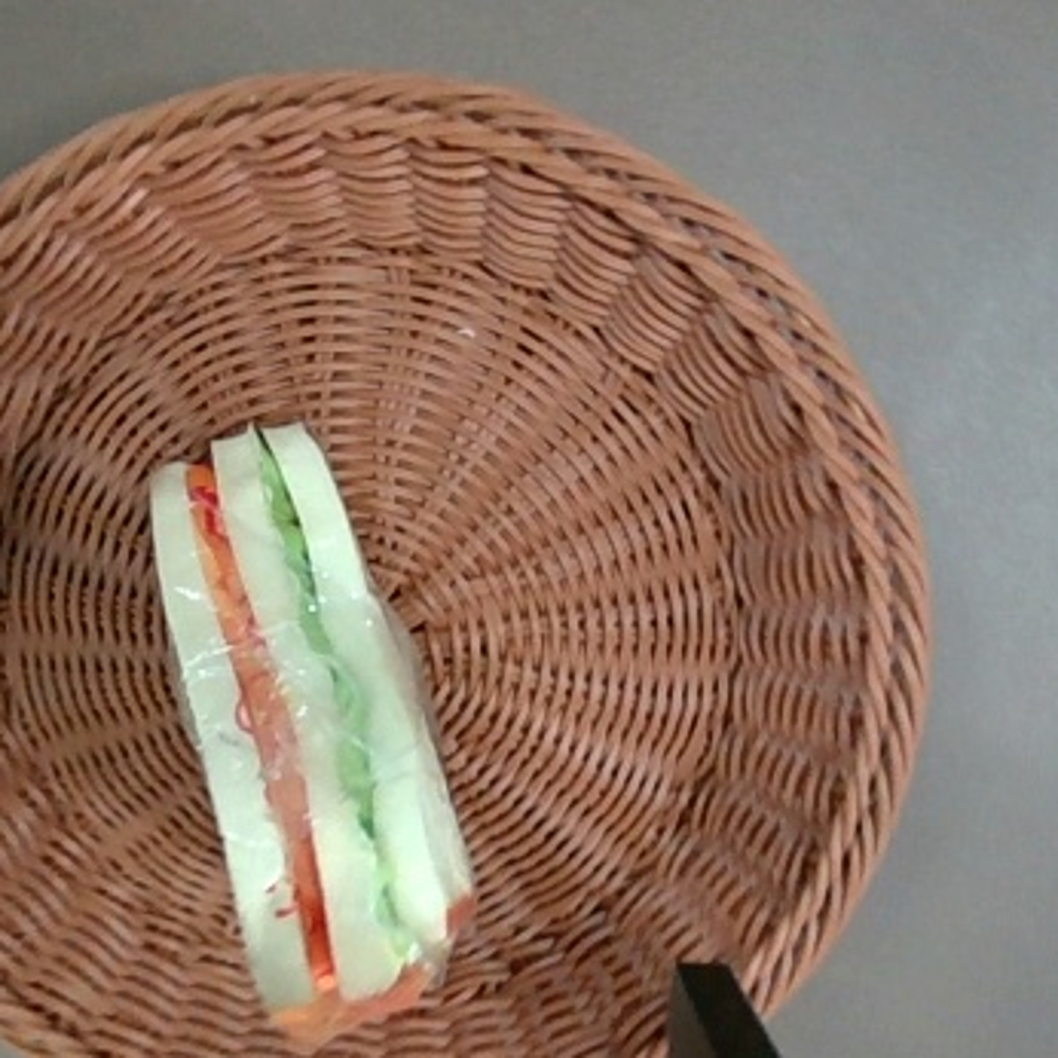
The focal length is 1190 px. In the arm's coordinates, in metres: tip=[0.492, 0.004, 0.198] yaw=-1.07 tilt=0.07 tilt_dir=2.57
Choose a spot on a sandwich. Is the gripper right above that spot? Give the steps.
Sandwich: pixel (298, 668)
Going straight down, the gripper lands at: (393, 732)
Offset right in the picture ≈ -0.023 m
Offset up in the picture ≈ 0.014 m
Picture right, in the arm's axes = (cos(yaw), sin(yaw)) = (cos(-1.07), sin(-1.07)) = (0.480, -0.877)
Picture up, in the arm's axes = (-sin(yaw), cos(yaw)) = (0.877, 0.480)
Move = offset right * picture right + offset up * picture up = -0.023 * (0.480, -0.877) + 0.014 * (0.877, 0.480) = (0.001, 0.027) m
Goal = tip + move = (0.492, 0.004) + (0.001, 0.027) = (0.493, 0.031) m
Length of the move = sqrt(0.001^2 + 0.027^2) = 0.027 m
Lined up (within 0.02 m)? 0.027 >= 0.02, so no
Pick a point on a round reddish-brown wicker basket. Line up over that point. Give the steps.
Round reddish-brown wicker basket: pixel (597, 423)
Going straight down, the gripper lands at: (393, 732)
Offset right in the picture ≈ 0.051 m
Offset up in the picture ≈ 0.066 m
Picture right, in the arm's axes = (cos(yaw), sin(yaw)) = (cos(-1.07), sin(-1.07)) = (0.480, -0.877)
Picture up, in the arm's axes = (-sin(yaw), cos(yaw)) = (0.877, 0.480)
Move = offset right * picture right + offset up * picture up = 0.051 * (0.480, -0.877) + 0.066 * (0.877, 0.480) = (0.082, -0.013) m
Goal = tip + move = (0.492, 0.004) + (0.082, -0.013) = (0.574, -0.009) m
Length of the move = sqrt(0.082^2 + (-0.013)^2) = 0.083 m
Lined up before the move (within 0.02 m)? 0.083 >= 0.02, so no
